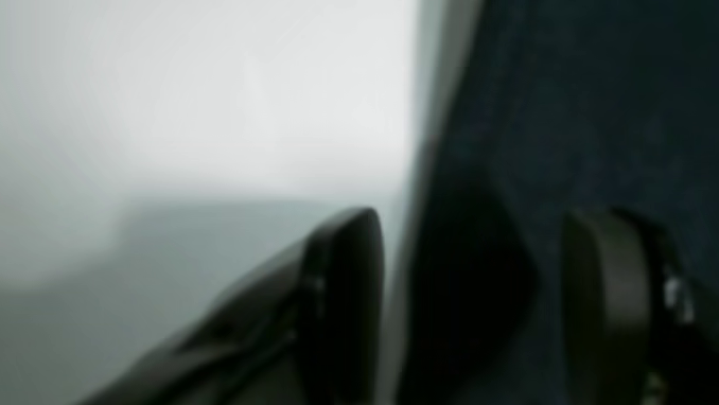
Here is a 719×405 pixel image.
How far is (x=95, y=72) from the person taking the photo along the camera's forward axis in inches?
4.85

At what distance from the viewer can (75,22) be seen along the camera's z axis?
124 mm

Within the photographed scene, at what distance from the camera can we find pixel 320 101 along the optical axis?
0.127 metres

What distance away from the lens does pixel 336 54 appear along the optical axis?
12.9 centimetres

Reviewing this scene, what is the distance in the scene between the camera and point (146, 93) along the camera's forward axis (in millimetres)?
123

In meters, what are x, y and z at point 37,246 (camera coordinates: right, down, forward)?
(-0.056, 0.008, 0.117)

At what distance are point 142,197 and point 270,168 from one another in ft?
0.078

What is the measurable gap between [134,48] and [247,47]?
0.021 meters

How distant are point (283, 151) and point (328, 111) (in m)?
0.012

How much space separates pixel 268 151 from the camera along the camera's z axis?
12.4 centimetres

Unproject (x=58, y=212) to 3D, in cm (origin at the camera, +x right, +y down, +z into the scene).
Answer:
(-5.3, 0.2, 11.9)

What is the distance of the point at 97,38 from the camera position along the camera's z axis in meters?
0.124

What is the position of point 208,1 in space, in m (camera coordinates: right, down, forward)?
(-0.029, -0.040, 0.128)

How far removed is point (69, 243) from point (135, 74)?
0.034 metres

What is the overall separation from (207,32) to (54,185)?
4.0 cm

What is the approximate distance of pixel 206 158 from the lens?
122mm

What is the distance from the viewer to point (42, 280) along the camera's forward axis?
117mm
